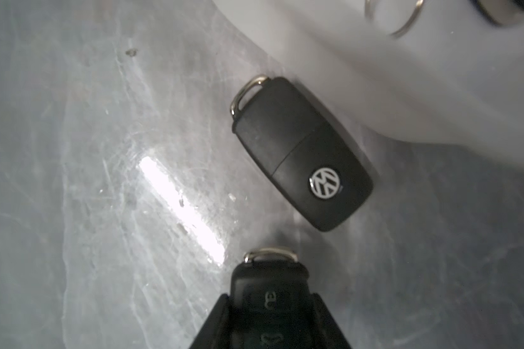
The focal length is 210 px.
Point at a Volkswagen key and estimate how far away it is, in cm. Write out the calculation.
Position in the image: (302, 153)
Edges: (245, 84), (356, 210)
Span in pixels = sqrt((356 - 245)^2 + (210 - 84)^2) = 168 px
True span: about 7.1 cm
Distance from the camera = focal length * true span / span in pixels = 210 * 7.1 / 168 = 8.9 cm
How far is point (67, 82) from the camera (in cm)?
10.0
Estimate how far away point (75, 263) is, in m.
0.110
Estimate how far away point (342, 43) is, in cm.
9.5
